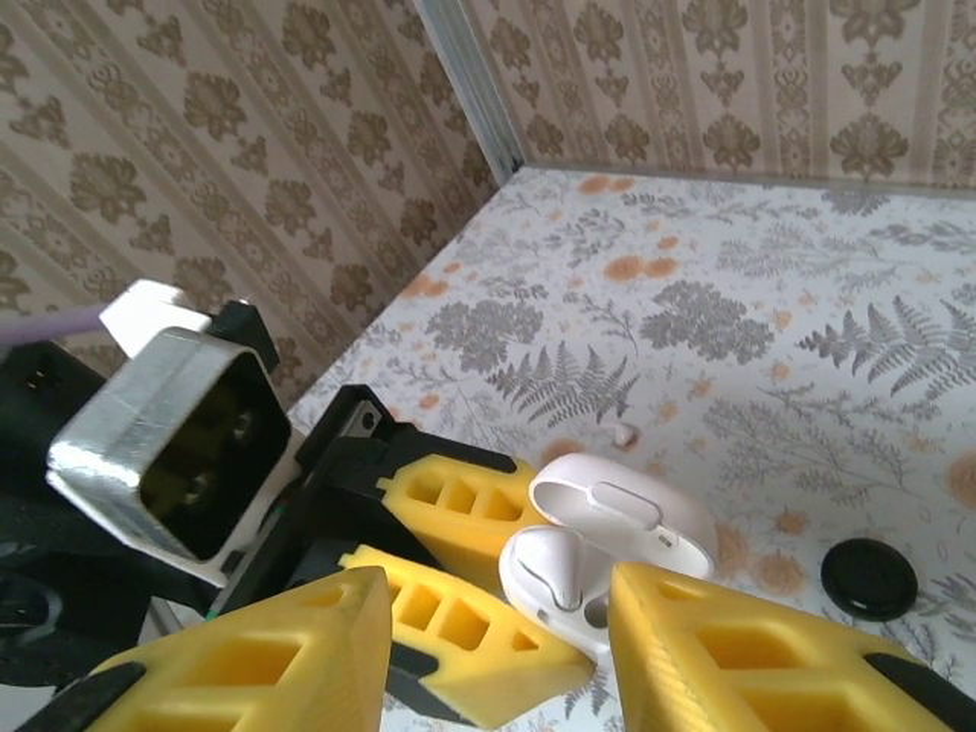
> If a divider is placed between the black round disc and the earbud at <546, 552>, on which side of it in the image does the earbud at <546, 552> end up, right or left?
left
> If someone who confuses left with right were asked to point at the object on the right here, which would they point at, the black round disc or the earbud at <546, 552>?
the earbud
> When rendering a z-buffer whose values increase with distance from the camera, which has the smaller value, the black round disc or the earbud at <546, 552>?
the earbud
